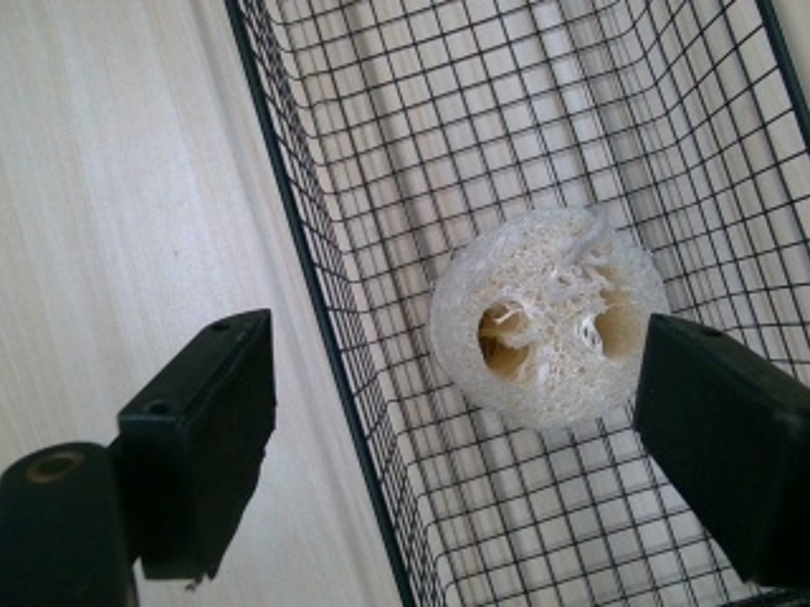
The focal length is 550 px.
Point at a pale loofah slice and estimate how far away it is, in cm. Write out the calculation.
Position in the image: (550, 294)
Opposite edges: (504, 414), (587, 210)
Apparent size = sqrt((587 - 504)**2 + (414 - 210)**2) = 220 px
True size ~ 6.0 cm
Depth = focal length * true size / apparent size = 550 * 6.0 / 220 = 15.0 cm
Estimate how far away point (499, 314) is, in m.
0.15
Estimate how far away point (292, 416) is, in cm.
23.4
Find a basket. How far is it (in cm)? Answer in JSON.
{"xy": [456, 112], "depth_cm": 23.4}
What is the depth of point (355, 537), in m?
0.23
